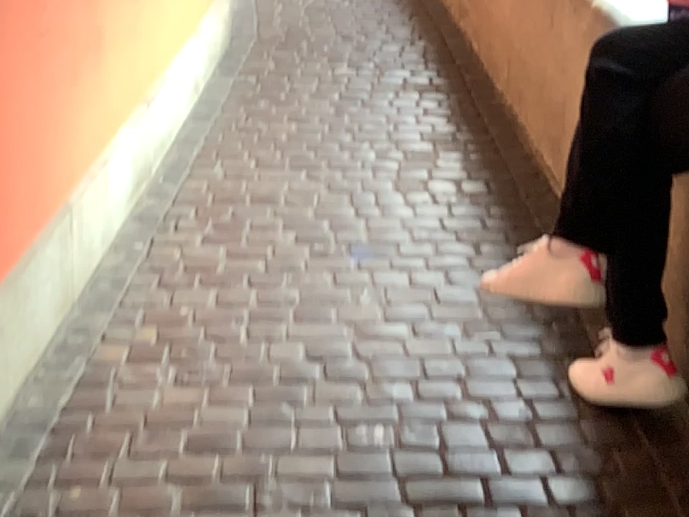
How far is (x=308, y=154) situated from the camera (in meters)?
4.24

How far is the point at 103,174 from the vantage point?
3.39 m

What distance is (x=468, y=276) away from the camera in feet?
11.1

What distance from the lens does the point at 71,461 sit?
258 centimetres

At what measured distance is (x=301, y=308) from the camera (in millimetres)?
3203

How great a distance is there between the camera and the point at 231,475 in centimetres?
253

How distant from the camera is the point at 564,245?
249cm

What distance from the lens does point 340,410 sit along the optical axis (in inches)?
109
